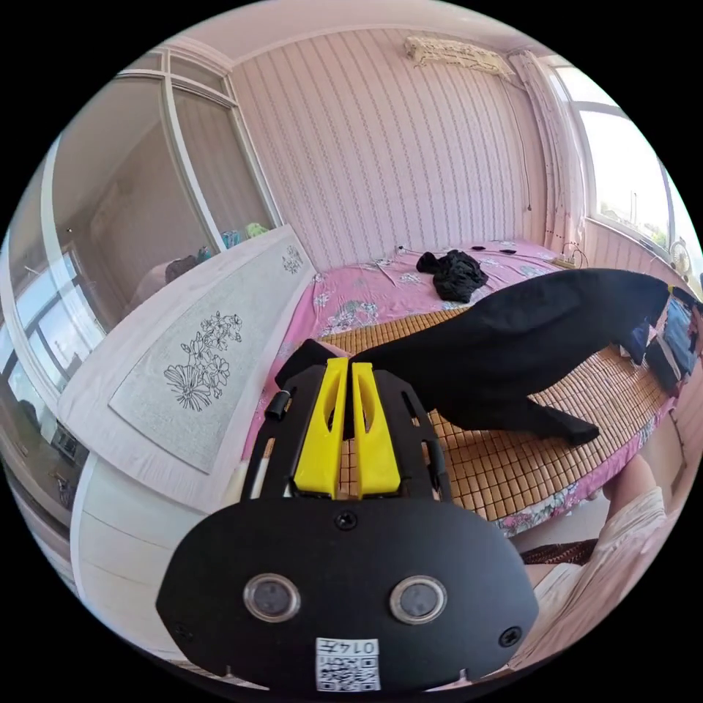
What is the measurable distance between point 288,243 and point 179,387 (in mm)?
1297

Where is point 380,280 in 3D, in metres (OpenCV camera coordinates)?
(0.180, -0.516, 1.305)

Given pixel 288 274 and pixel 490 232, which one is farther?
pixel 490 232

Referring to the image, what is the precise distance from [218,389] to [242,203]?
64.52 inches

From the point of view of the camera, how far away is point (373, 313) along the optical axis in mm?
1015

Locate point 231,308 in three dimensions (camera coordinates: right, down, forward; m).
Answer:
(-0.458, -0.186, 0.688)

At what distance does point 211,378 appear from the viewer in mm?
532

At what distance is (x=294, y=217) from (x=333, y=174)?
0.483 metres

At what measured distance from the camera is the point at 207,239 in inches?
27.71

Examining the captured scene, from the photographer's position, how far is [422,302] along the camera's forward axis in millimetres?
974

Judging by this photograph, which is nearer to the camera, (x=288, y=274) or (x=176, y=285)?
(x=176, y=285)

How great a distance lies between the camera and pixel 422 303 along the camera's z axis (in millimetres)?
964

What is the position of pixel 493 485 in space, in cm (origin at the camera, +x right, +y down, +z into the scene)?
(31.2, 28.2, 34.2)

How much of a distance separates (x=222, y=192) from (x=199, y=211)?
3.296 ft

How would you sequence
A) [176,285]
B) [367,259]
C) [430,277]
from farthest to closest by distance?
1. [367,259]
2. [430,277]
3. [176,285]

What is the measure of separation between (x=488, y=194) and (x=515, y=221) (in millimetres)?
398

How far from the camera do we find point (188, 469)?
1.222 feet

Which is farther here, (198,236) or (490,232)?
(490,232)

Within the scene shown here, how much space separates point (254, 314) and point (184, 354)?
0.394 metres

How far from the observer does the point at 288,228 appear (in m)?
1.413

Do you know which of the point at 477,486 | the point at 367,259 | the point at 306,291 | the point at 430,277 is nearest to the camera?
the point at 477,486

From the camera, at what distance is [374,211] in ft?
4.757

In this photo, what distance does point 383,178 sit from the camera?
125.8cm
